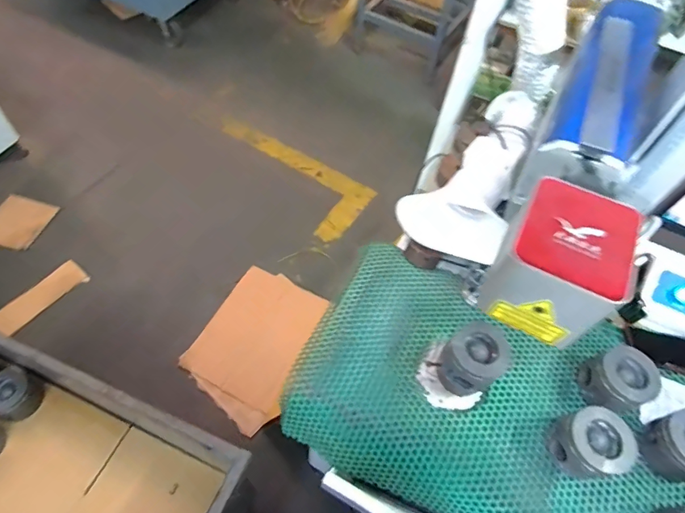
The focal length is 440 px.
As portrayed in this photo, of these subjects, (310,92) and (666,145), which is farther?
(310,92)

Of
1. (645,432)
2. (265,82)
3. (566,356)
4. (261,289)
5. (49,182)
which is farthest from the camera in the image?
(265,82)

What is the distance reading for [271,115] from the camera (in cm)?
253.7

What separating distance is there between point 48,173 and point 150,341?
896 millimetres

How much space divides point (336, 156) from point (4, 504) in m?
2.178

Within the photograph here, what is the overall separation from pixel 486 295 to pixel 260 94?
2335mm

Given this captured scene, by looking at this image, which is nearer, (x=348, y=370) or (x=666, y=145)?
(x=666, y=145)

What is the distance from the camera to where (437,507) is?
0.691 meters

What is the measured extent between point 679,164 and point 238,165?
1.832m

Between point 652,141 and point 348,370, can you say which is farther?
point 348,370

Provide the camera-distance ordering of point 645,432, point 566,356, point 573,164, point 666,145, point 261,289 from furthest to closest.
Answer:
point 261,289
point 566,356
point 645,432
point 666,145
point 573,164

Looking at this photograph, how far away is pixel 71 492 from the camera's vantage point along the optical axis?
881 millimetres

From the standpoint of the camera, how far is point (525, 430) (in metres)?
0.705

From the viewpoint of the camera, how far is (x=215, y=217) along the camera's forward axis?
2.085 meters

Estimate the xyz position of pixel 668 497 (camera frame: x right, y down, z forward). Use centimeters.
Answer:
(48.6, 36.0, 67.4)

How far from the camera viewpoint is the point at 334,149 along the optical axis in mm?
2625

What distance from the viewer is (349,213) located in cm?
195.1

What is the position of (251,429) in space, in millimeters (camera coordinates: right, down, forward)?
(-294, 557, 1407)

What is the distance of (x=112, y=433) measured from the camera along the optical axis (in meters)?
0.939

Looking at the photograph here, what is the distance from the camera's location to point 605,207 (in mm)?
426

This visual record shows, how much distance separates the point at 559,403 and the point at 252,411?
0.995 m

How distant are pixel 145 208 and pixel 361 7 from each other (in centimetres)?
155.4

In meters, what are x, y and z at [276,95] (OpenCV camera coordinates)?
(-0.381, -0.928, 2.512)
